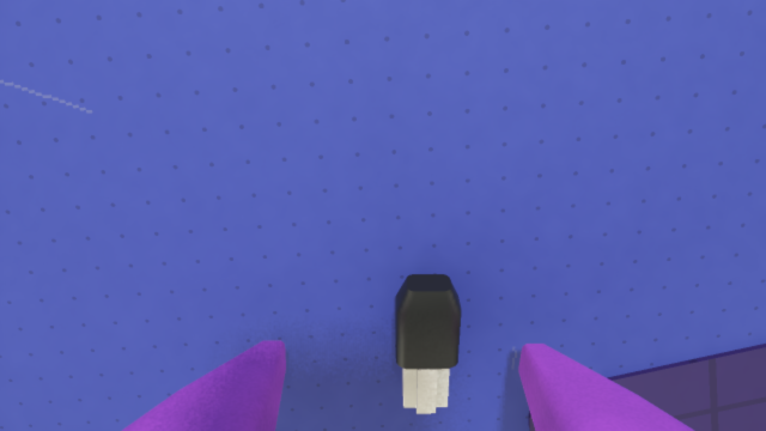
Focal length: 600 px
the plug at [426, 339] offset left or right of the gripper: 0.2 in right
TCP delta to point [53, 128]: 3.1 in left; 2.2 in up; 0.4 in forward
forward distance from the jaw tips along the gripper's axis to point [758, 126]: 0.4 in
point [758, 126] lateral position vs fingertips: 3.2 in right
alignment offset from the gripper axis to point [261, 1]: 1.2 in left; 3.2 in up
